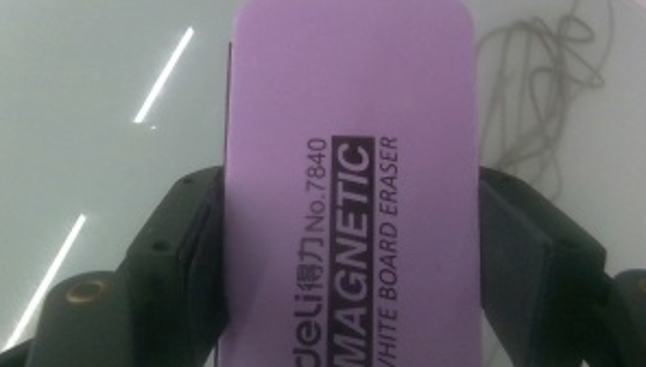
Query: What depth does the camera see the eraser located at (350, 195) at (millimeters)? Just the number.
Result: 83
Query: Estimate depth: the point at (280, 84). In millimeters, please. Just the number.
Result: 85
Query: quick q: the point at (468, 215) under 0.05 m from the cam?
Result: no
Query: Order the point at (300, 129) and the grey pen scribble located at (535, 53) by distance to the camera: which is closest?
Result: point at (300, 129)
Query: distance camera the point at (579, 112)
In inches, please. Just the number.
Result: 7.0
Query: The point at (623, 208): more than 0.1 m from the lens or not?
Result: yes
